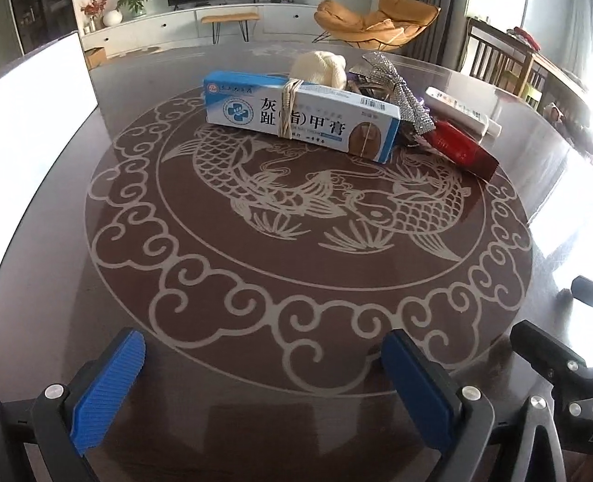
Quick check: how far is pixel 305,363 from pixel 389,94 (centimetres)? Use a full sentence. Answer: Measured point to point, pixel 305,363 and pixel 389,94 are 19.3 cm apart.
closest to cam between pixel 202,192 and pixel 430,81? Use a full sentence. Answer: Comparing pixel 202,192 with pixel 430,81, the nearer to the camera is pixel 202,192.
distance from camera to pixel 310,308 (centimetres)? Use a full sentence. Answer: Seen from the camera, pixel 310,308 lies at a depth of 12.6 cm.
Which of these is closer to the viewer: pixel 389,94 or pixel 305,363? Use a full sentence. Answer: Of pixel 305,363 and pixel 389,94, the one nearer the lens is pixel 305,363.
